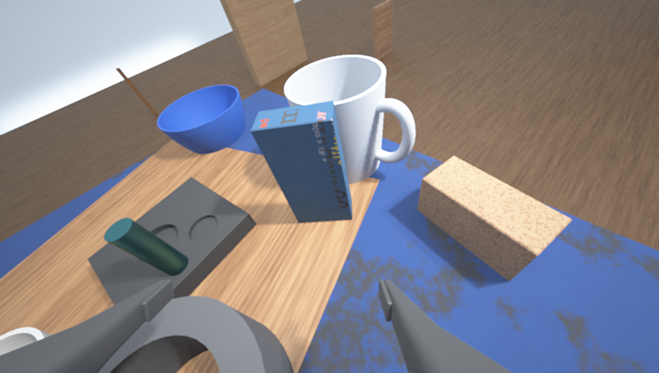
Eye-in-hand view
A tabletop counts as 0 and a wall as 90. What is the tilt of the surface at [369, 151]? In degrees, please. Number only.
86

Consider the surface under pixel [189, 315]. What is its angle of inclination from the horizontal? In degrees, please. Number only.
0

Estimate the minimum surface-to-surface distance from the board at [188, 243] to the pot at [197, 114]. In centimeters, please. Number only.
5

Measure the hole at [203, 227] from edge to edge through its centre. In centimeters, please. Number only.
3

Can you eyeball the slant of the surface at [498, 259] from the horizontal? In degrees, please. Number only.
90

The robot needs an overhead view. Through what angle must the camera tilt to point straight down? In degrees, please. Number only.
42

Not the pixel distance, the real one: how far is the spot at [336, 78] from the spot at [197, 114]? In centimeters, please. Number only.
24

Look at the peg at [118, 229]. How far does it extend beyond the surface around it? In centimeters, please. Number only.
6

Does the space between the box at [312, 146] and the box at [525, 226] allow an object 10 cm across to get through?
no

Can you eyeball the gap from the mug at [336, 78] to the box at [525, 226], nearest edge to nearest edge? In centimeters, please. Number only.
3

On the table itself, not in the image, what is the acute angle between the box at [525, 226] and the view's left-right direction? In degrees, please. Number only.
55

